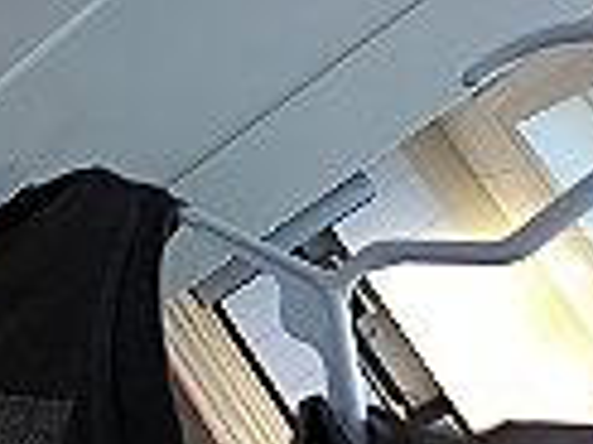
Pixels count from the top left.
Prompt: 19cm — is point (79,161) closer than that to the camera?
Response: Nope

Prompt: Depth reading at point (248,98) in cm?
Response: 42.0cm

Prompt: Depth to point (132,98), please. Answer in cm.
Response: 41.2cm

